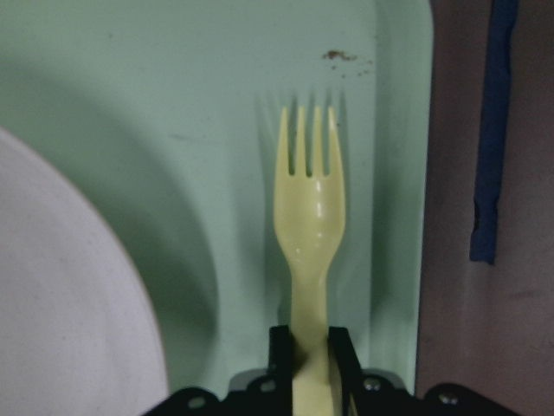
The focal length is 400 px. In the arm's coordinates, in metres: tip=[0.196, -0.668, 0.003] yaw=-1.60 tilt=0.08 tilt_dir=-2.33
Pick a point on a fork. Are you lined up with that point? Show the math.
Fork: pixel (308, 198)
Going straight down, the gripper lands at: (308, 354)
Error right in the picture ≈ -0.001 m
Error up in the picture ≈ 0.064 m
Picture right, in the arm's axes = (cos(yaw), sin(yaw)) = (cos(-1.60), sin(-1.60)) = (-0.029, -1.000)
Picture up, in the arm's axes = (-sin(yaw), cos(yaw)) = (1.000, -0.029)
Move = error right · picture right + error up · picture up = -0.001 · (-0.029, -1.000) + 0.064 · (1.000, -0.029) = (0.064, -0.001) m
Target = tip + move = (0.196, -0.668) + (0.064, -0.001) = (0.260, -0.669) m
Length of the move = √(0.064² + (-0.001)²) = 0.064 m
Lined up (within 0.02 m)? 0.064 ≥ 0.02, so no
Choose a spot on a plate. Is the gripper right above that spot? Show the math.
Plate: pixel (81, 346)
Going straight down, the gripper lands at: (308, 354)
Error right in the picture ≈ -0.087 m
Error up in the picture ≈ 0.009 m
Picture right, in the arm's axes = (cos(yaw), sin(yaw)) = (cos(-1.60), sin(-1.60)) = (-0.029, -1.000)
Picture up, in the arm's axes = (-sin(yaw), cos(yaw)) = (1.000, -0.029)
Move = error right · picture right + error up · picture up = -0.087 · (-0.029, -1.000) + 0.009 · (1.000, -0.029) = (0.012, 0.087) m
Target = tip + move = (0.196, -0.668) + (0.012, 0.087) = (0.208, -0.581) m
Length of the move = √(0.012² + 0.087²) = 0.088 m
Lined up (within 0.02 m)? 0.088 ≥ 0.02, so no
